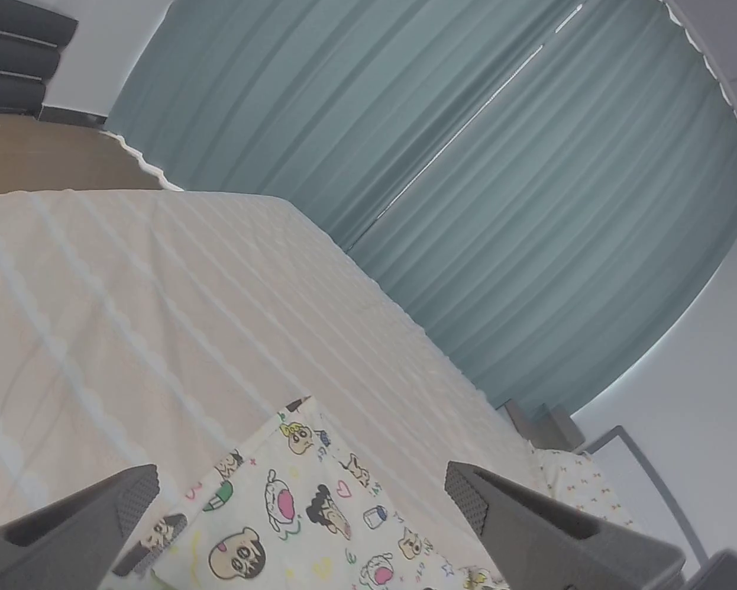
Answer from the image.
Input: Can you estimate how far pixel (x=187, y=520) is from pixel (x=261, y=323) (centimetres)?
Output: 30.2cm
Input: Can you estimate how far pixel (x=552, y=194) is from pixel (x=148, y=258) (centimetres)?
Output: 163.2cm
Input: Can you estimate how far pixel (x=137, y=319) is from pixel (x=451, y=132) (centimetres)?
Output: 145.6cm
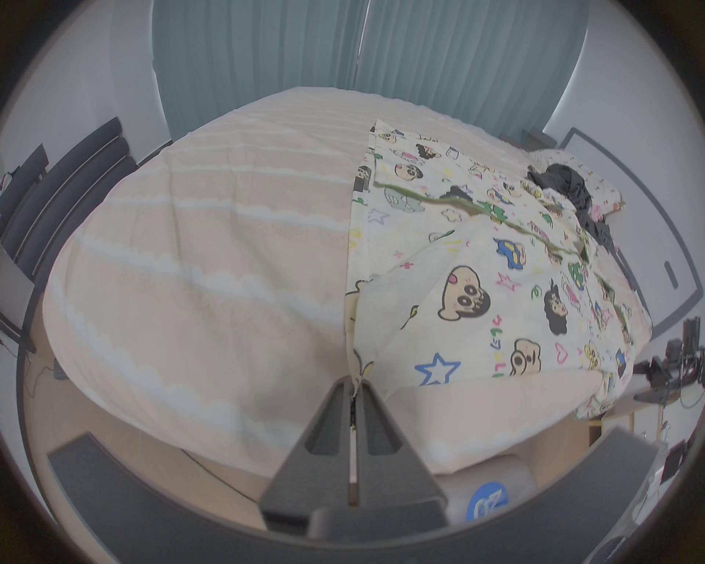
Input: Can you estimate how far pixel (x=330, y=278) is from pixel (x=402, y=415) (centimetres)?
Output: 9.2cm
Input: Can you estimate how far pixel (x=340, y=139) is from pixel (x=467, y=317) (centimetres)?
Output: 32.5cm
Input: Can you estimate how far pixel (x=500, y=397) is from pixel (x=273, y=286) (centimetres)?
Output: 16.9cm
